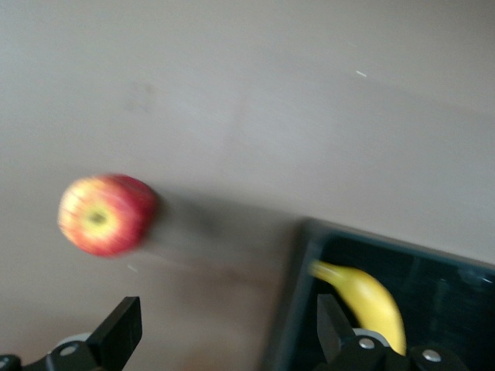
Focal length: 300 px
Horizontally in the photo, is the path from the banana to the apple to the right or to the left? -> left
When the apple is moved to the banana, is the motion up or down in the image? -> down
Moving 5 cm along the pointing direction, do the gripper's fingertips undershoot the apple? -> Yep.
